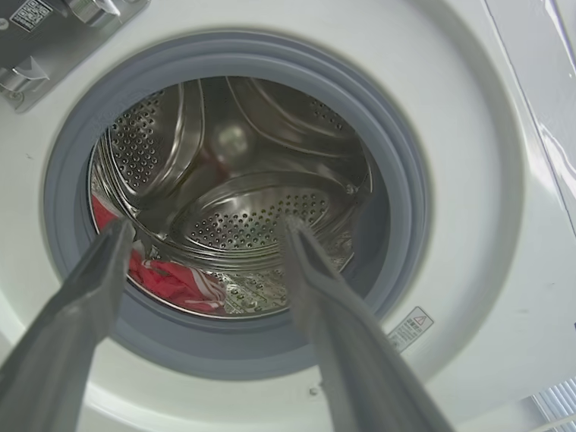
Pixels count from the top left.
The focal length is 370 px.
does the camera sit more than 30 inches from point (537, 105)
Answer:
No
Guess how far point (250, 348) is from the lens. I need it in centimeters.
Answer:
41.8 centimeters
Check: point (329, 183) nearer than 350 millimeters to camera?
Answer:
No
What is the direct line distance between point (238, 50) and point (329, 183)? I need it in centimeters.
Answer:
49.0 centimeters
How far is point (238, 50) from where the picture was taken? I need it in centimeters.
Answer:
27.7 centimeters
